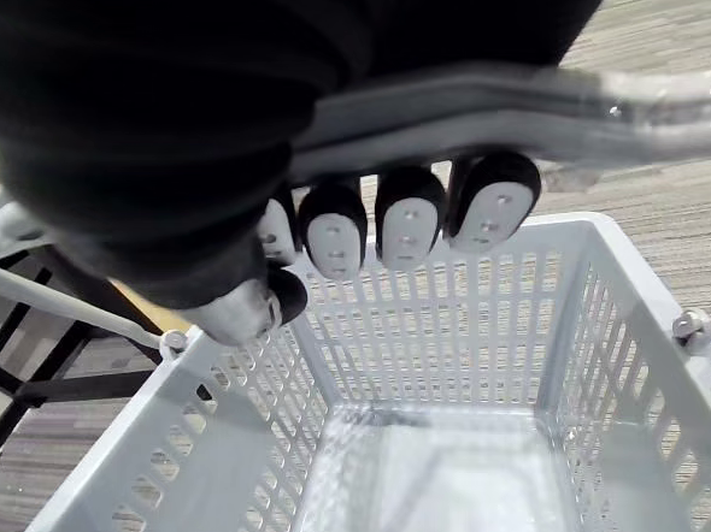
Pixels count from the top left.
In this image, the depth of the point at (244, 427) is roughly 26.6 cm.
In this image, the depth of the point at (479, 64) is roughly 6.4 cm.
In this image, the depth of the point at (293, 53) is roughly 4.8 cm.
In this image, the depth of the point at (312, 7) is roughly 4.5 cm.
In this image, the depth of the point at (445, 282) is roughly 29.3 cm.
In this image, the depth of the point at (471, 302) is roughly 29.8 cm.
